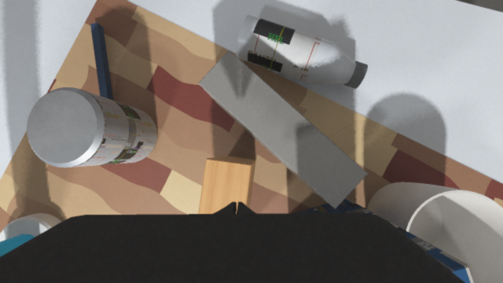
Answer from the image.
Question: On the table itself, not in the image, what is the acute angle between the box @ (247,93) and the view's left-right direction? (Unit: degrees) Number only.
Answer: 43

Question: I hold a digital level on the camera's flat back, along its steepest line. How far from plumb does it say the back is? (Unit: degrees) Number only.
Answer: 86

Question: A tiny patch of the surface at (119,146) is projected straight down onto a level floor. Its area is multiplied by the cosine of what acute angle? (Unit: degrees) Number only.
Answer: 90

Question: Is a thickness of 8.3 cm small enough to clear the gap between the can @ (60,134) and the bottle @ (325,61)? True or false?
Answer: True.

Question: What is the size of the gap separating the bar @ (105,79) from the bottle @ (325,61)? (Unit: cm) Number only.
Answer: 18.2

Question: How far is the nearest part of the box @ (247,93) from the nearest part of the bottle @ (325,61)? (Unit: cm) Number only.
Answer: 2.2

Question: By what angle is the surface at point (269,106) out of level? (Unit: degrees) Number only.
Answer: 0

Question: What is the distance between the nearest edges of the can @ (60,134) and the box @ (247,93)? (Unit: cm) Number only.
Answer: 9.0

